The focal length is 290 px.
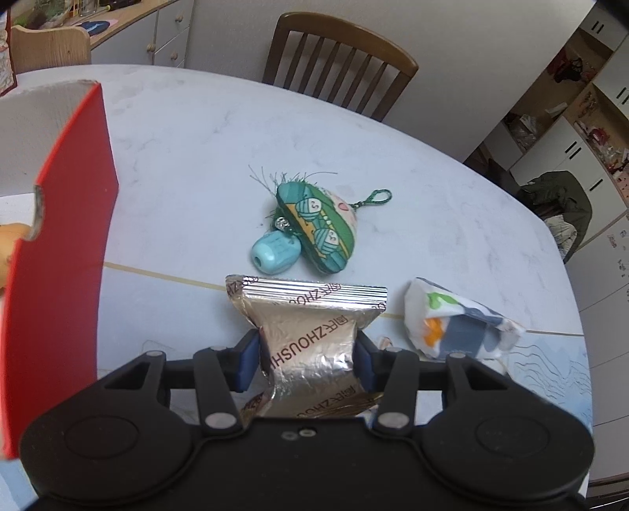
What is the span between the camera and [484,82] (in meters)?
0.80

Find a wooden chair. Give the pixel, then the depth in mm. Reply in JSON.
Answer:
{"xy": [338, 71], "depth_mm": 792}

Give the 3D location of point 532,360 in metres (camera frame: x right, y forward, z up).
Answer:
(0.293, 0.287, -0.120)

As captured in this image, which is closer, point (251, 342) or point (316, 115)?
point (251, 342)

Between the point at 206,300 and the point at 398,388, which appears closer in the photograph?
the point at 398,388

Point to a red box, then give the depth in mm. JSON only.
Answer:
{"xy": [63, 244], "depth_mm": 112}

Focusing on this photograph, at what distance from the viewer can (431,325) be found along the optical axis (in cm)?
20.2

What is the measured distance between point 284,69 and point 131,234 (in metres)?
0.83

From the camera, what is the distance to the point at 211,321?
0.630ft

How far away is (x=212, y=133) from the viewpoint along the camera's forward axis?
0.896ft

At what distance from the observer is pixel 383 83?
0.80 metres

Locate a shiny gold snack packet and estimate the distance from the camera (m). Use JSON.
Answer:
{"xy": [311, 338], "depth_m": 0.137}

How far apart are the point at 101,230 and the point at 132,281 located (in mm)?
45

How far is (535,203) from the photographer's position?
1.22 m

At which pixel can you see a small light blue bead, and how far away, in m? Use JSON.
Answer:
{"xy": [275, 258], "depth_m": 0.209}

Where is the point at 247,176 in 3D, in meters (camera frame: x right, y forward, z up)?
(-0.057, 0.261, 0.086)

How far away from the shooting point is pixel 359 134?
35.7 centimetres

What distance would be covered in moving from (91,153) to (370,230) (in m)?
0.25

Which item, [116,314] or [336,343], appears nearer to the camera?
[336,343]

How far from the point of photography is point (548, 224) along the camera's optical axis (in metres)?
0.99

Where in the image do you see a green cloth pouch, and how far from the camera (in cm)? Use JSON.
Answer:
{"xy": [319, 228], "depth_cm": 21.2}

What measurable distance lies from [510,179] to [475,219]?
4.477 ft
